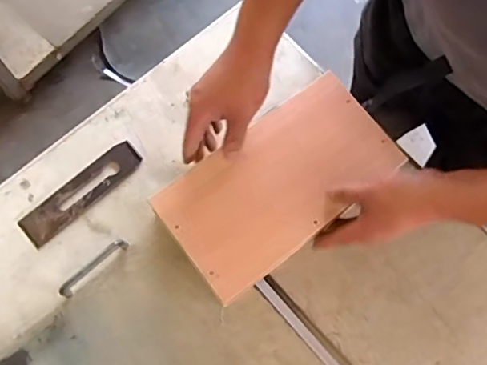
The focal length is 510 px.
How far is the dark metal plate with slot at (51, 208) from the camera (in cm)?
63.4
